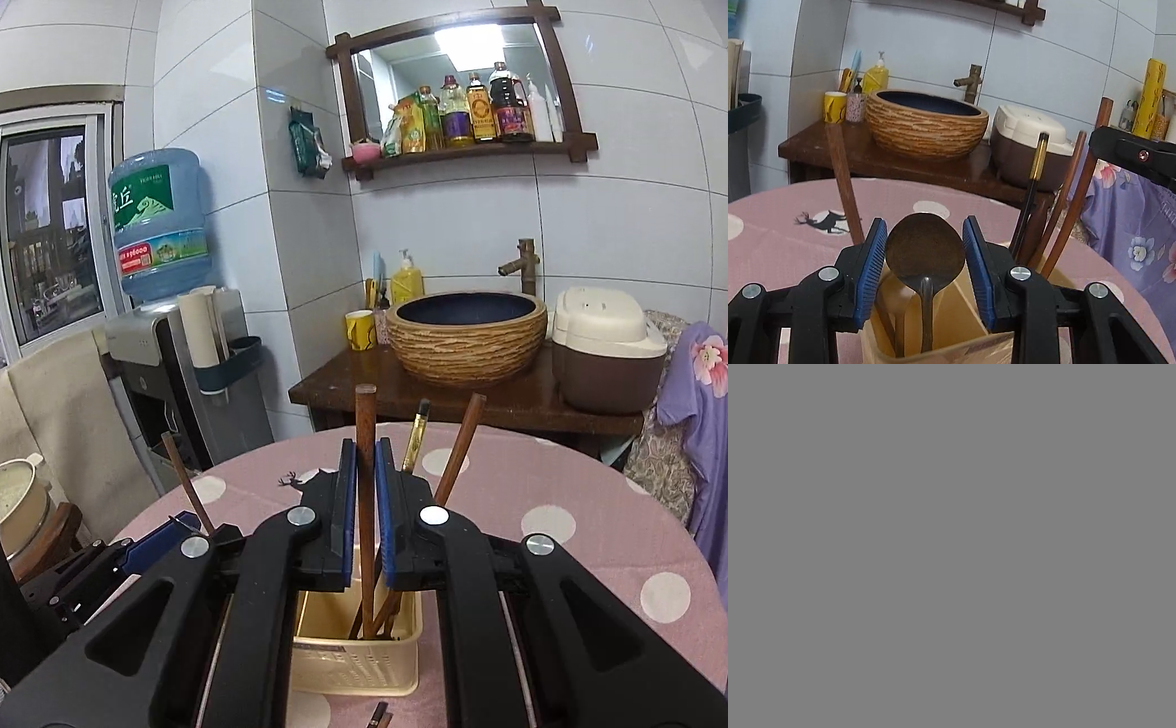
From the camera's viewpoint, the closer of the basin near (925,121) and the dark metal spoon near (925,251) is the dark metal spoon.
The dark metal spoon near (925,251) lies at a distance from the basin near (925,121) of about 0.558 meters.
Along the camera's viewing axis, pixel (921,128) is 0.648 meters out.
Between pixel (1049,36) and the round table near (752,255), the one lying at greater depth is pixel (1049,36).
